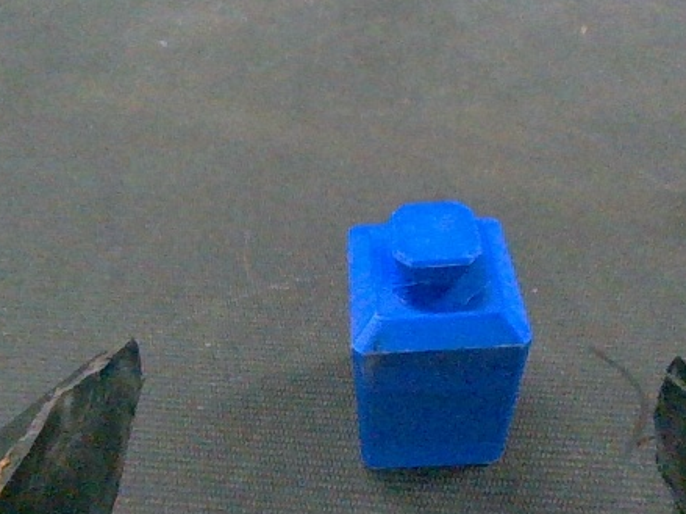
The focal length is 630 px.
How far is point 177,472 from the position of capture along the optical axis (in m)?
0.214

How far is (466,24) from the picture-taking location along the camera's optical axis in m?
0.435

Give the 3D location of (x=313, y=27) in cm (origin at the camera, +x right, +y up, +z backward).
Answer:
(-2.1, 16.5, -44.6)

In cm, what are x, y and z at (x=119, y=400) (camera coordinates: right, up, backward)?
(-3.3, -2.1, -9.4)

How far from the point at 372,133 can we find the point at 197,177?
97 mm

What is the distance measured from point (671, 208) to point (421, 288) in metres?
0.182

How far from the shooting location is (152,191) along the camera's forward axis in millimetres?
322

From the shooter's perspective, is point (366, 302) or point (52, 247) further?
point (52, 247)

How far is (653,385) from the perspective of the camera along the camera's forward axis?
0.741 ft

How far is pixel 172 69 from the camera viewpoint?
1.356ft

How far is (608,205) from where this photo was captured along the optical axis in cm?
29.3

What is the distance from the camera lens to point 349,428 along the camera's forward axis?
0.221 m

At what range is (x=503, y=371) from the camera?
17.0 centimetres

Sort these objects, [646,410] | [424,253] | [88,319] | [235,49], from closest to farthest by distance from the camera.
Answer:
[424,253]
[646,410]
[88,319]
[235,49]

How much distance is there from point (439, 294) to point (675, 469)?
0.243 ft

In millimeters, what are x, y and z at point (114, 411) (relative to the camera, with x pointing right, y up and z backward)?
(-33, -22, -92)

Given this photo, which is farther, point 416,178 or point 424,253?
point 416,178

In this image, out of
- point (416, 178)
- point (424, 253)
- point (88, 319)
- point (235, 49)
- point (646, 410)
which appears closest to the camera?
point (424, 253)

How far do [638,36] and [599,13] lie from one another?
0.136ft

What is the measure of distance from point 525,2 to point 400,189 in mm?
239

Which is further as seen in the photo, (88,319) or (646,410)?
(88,319)

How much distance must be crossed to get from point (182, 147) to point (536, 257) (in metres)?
0.197

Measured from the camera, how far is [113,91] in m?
0.397
